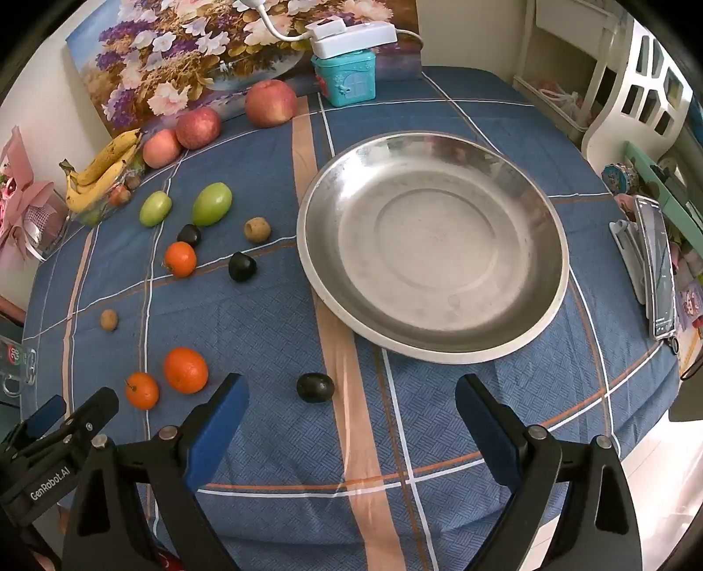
Estimate the distance that separates the surface at (371,208) and the surface at (368,245). In m, please. Just the number.

0.042

I want to know how far the surface at (447,298) is from the camera. In m, please. Just the number.

0.207

Which is the far one, the surface at (266,341) or the surface at (371,208)?

surface at (371,208)

Quick one: the surface at (429,173) or the surface at (424,317), which is farther out from the camera?

surface at (429,173)

